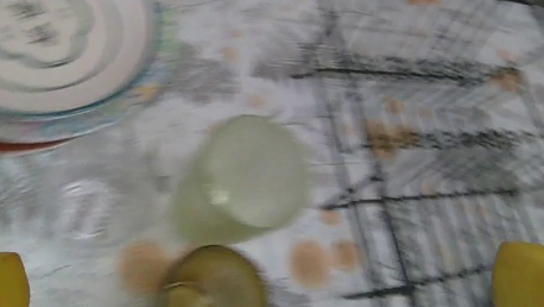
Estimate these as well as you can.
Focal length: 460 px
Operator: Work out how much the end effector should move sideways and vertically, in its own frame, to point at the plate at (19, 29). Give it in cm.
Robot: 19.1 cm left and 4.1 cm down
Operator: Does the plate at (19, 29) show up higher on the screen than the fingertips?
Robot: yes
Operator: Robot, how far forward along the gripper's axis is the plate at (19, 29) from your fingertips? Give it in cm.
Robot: 29.7 cm
